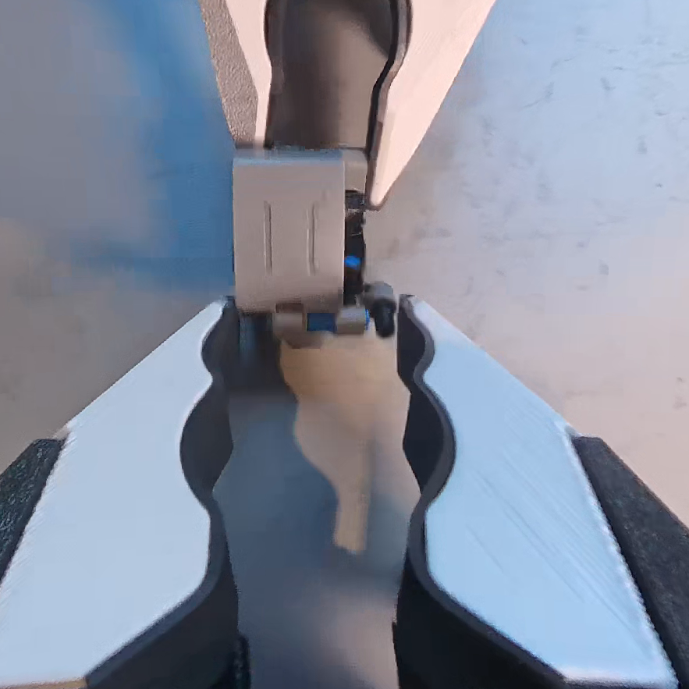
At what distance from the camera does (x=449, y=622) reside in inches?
2.70

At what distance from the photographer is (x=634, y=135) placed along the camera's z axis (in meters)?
0.189

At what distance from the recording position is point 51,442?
90 millimetres

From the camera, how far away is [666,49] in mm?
199

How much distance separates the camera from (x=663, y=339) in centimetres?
16.8

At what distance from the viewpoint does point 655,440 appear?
0.159 m

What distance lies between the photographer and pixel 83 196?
6.93 inches

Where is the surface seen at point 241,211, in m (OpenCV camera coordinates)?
(-0.022, -0.028, 0.134)

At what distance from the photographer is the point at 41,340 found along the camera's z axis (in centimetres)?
16.2

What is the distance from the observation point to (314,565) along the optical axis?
14.6cm
